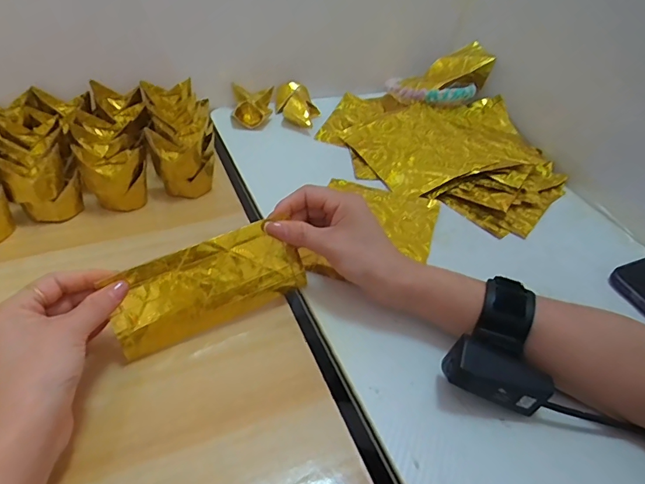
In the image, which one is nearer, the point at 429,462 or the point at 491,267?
the point at 429,462

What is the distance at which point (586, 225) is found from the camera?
0.507 m

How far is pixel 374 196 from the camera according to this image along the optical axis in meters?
0.495

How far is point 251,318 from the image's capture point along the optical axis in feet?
1.209

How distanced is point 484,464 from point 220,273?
0.229 metres

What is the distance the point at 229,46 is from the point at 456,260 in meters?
0.507

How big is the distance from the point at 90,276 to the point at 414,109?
0.449 m

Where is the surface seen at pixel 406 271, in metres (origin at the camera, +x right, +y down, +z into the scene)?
(0.065, 0.023, 0.345)

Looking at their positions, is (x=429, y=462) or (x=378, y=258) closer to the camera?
(x=429, y=462)

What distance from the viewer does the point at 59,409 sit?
25.3 centimetres

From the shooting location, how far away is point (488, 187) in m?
0.517

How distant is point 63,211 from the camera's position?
1.418 feet

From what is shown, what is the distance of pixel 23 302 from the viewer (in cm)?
28.1

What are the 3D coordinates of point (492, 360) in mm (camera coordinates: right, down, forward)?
(118, 82, 311)

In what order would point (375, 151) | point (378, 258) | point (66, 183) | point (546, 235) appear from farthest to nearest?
1. point (375, 151)
2. point (546, 235)
3. point (66, 183)
4. point (378, 258)

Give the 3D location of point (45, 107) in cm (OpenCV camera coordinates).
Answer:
(-30.2, -14.6, 48.9)

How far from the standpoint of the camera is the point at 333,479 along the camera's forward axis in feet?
0.934

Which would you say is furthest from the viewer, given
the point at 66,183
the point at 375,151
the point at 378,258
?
the point at 375,151

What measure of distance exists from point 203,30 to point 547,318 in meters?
0.654

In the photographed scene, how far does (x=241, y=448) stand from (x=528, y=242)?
35.0cm

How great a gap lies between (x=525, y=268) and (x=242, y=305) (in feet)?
0.927

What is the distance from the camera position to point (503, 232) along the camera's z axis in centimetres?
47.8
